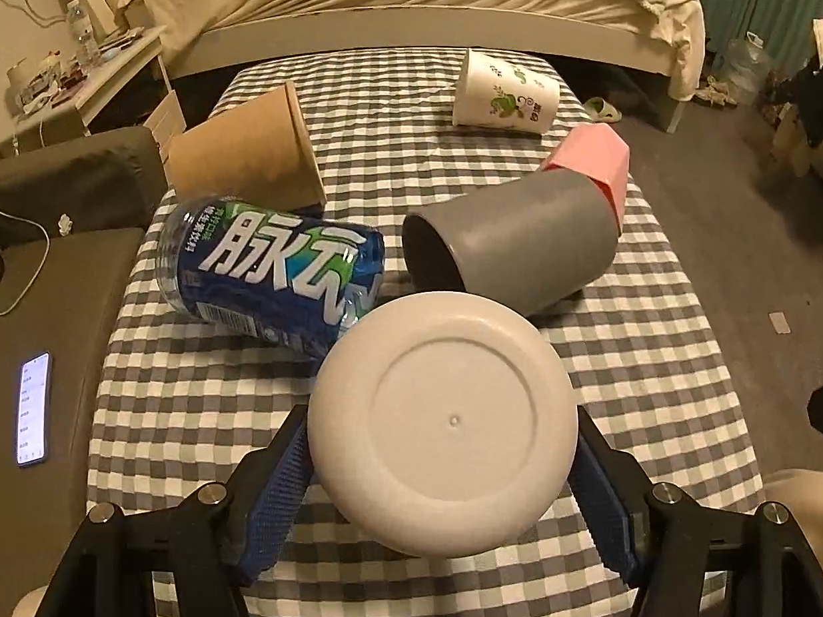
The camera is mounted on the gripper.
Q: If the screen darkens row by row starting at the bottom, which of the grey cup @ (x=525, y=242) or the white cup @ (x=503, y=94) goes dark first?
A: The grey cup
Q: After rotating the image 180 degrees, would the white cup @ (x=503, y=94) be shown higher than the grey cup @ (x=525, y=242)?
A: No
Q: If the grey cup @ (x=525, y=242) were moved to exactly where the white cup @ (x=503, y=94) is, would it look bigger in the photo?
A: No
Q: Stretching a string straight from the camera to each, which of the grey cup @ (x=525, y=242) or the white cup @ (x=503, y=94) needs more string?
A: The white cup
